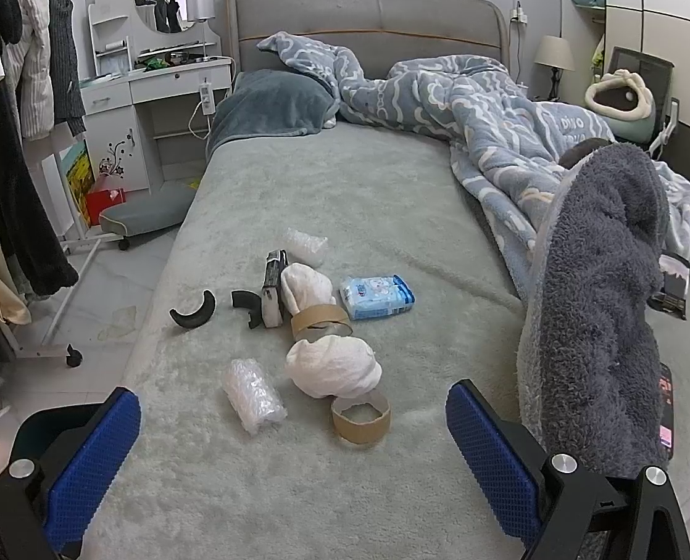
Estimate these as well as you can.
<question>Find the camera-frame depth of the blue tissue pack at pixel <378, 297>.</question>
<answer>The camera sees the blue tissue pack at pixel <378, 297> at a depth of 40.3cm.</answer>
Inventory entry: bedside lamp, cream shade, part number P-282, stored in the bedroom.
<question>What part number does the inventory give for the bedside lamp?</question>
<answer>Part number P-282</answer>
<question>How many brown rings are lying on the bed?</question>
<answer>Two brown rings</answer>
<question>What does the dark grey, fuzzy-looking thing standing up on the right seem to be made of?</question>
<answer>It seems to be made of soft, plush fabric.</answer>
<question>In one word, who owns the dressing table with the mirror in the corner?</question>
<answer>Can't tell</answer>
